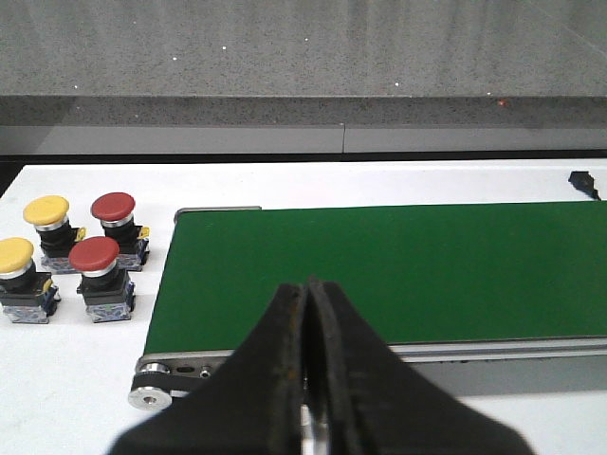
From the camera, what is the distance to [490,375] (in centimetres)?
36.8

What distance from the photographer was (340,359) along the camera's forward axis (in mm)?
79

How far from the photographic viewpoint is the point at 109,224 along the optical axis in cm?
42.5

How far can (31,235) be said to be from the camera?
505mm

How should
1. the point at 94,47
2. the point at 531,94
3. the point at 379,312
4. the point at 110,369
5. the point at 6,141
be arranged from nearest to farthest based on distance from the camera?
the point at 379,312, the point at 110,369, the point at 531,94, the point at 6,141, the point at 94,47

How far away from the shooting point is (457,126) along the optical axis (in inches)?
23.32

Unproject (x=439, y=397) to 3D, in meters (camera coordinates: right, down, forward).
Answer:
(0.020, 0.028, 0.068)

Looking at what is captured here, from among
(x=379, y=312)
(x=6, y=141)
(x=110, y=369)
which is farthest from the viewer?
(x=6, y=141)

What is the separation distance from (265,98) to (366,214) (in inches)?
8.45

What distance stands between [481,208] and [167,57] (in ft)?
1.505

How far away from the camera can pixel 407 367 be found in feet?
0.253

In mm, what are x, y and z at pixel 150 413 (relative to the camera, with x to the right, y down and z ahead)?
(-116, 156, 354)

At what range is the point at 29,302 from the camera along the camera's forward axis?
0.396 m

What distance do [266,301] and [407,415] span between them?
29.9 cm

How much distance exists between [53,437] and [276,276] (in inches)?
7.79

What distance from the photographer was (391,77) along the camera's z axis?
0.597 metres

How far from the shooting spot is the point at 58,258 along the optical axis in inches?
17.63

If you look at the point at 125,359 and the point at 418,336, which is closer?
the point at 418,336

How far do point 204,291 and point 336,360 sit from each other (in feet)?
0.974

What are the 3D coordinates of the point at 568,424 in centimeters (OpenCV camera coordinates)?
(19.5, 16.1, 34.6)

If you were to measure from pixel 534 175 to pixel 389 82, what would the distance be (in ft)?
0.718

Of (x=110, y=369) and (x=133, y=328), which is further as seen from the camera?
(x=133, y=328)

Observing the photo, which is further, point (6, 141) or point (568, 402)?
point (6, 141)
